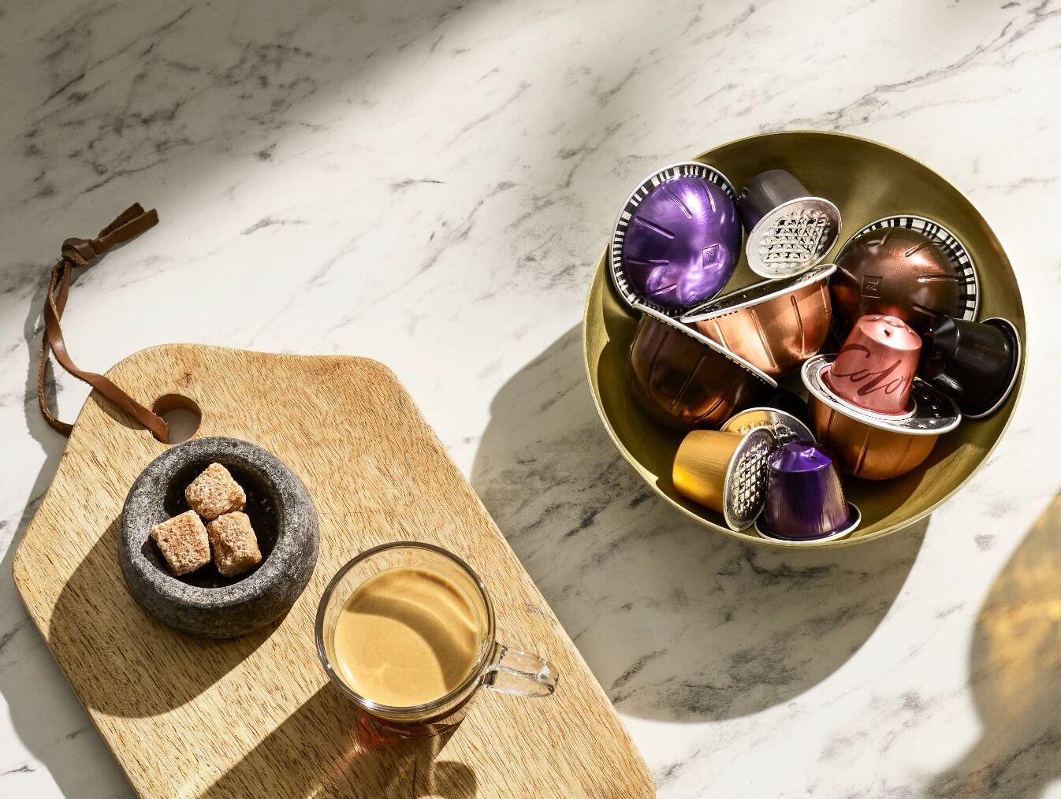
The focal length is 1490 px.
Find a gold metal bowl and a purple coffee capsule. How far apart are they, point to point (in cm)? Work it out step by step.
Gold metal bowl: at (859, 204), depth ≈ 62.5 cm
Purple coffee capsule: at (677, 239), depth ≈ 60.3 cm
Offset in the image plane ≈ 8.1 cm
Depth offset = 62.5 - 60.3 = 2.2 cm
Straight-line distance = √(offset in the image plane² + depth offset²) = √(8.1² + 2.2²) = 8.4 cm
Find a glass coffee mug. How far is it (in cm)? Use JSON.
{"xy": [426, 634], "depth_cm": 57.0}
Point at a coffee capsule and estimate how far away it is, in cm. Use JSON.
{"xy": [872, 430], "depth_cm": 57.2}
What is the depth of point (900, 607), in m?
0.634
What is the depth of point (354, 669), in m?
0.566
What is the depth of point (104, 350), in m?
0.657
